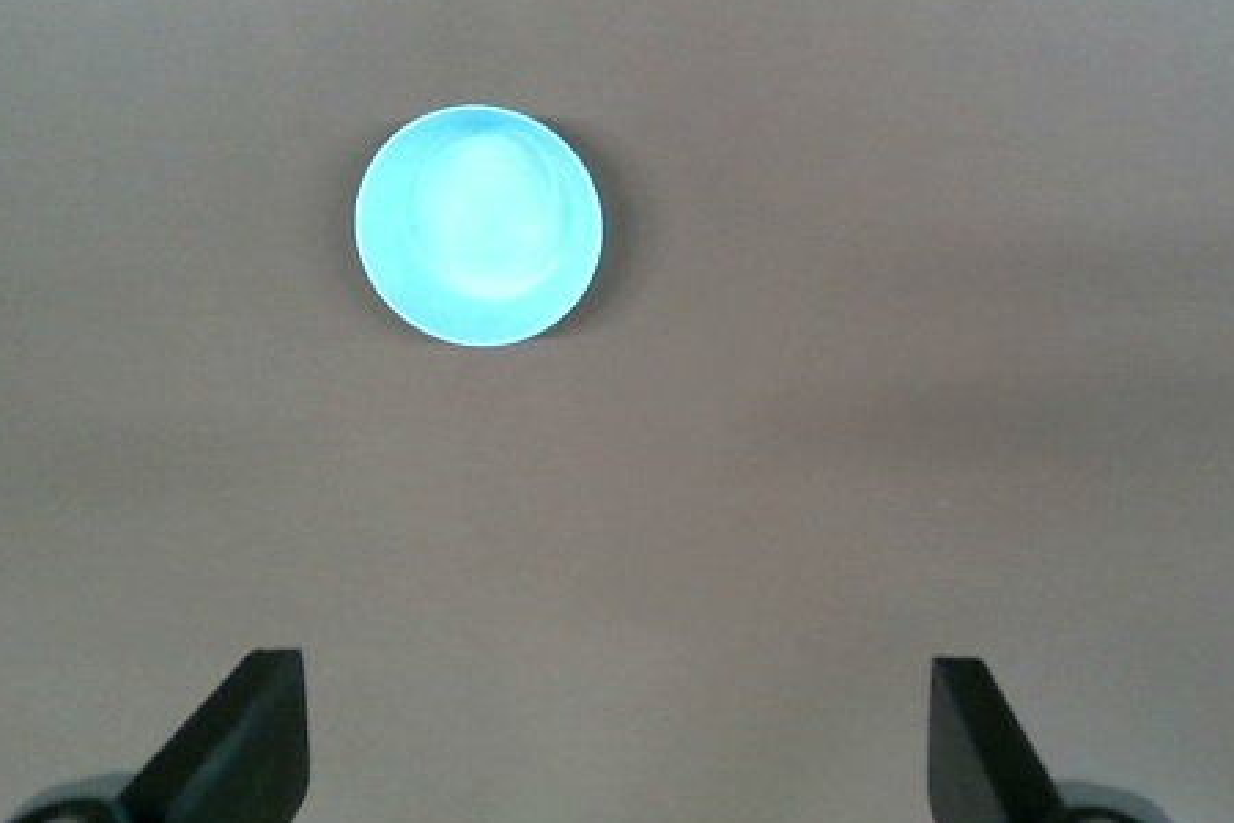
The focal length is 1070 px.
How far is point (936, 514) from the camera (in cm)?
61.5
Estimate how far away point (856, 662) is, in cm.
63.4
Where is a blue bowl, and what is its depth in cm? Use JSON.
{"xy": [478, 229], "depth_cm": 55.9}
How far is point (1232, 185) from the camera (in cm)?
58.0
